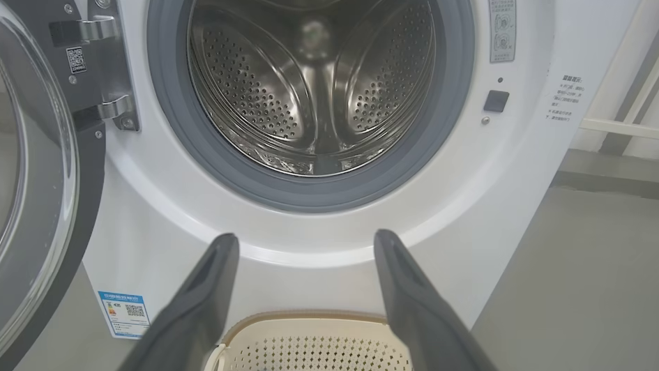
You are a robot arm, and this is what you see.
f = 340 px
- nearer to lens (the spot at x=110, y=82 / the spot at x=307, y=317): spot at x=110, y=82
- depth of the spot at x=95, y=153 (m): 0.32
- the spot at x=173, y=264 distance from the spot at x=110, y=82 (m): 0.24
- depth difference (the spot at x=442, y=12 farther than the spot at x=8, y=8) (m): 0.13
- spatial distance the spot at x=8, y=8 to the spot at x=307, y=317 (m): 0.46
- dist the spot at x=95, y=153 to the spot at x=113, y=223 (m): 0.13
- the spot at x=113, y=223 distance from lens (m): 0.41
- depth at the spot at x=173, y=264 (m): 0.45
